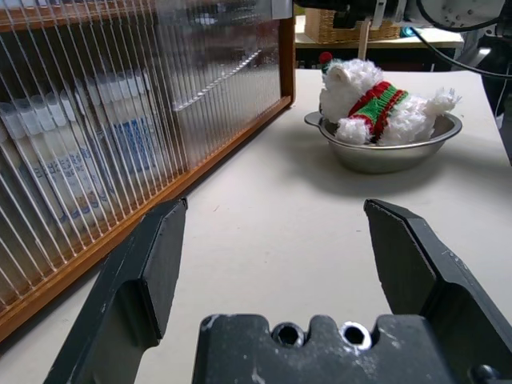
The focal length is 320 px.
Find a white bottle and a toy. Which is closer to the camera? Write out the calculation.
White bottle: at (8, 111), depth ≈ 16.9 cm
Toy: at (372, 112), depth ≈ 31.7 cm
Depths: 16.9 < 31.7
Closer to the camera: white bottle
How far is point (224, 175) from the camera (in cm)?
34.5
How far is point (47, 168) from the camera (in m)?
0.192
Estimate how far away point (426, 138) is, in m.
0.310
